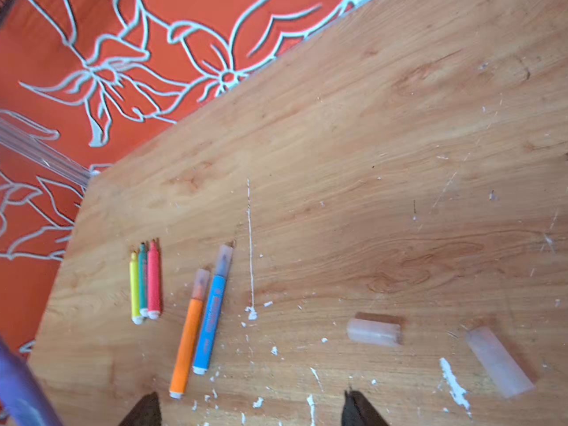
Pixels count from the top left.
**In a depth map where nearer surfaces are rendered brighter, which of the purple pen at pixel (10,378) or the orange pen at pixel (201,279) would appear brighter?
A) the purple pen
B) the orange pen**
A

**If this image were rotated 180 degrees, on which side of the orange pen at pixel (201,279) would the purple pen at pixel (10,378) be, left or right?
A) left
B) right**
B

**If paint floods the photo upward from the bottom, does the purple pen at pixel (10,378) stay clear of it longer than the orange pen at pixel (201,279)?
A) no
B) yes**
A

**If the rule is 'grab the orange pen at pixel (201,279) unless it is closer to the camera than the purple pen at pixel (10,378)', should the orange pen at pixel (201,279) be grabbed?
A) yes
B) no**
A

**Switching this landscape shot to portrait by rotating it 90 degrees to the right, is the purple pen at pixel (10,378) below or above the orange pen at pixel (201,279)?
A) below
B) above**
B

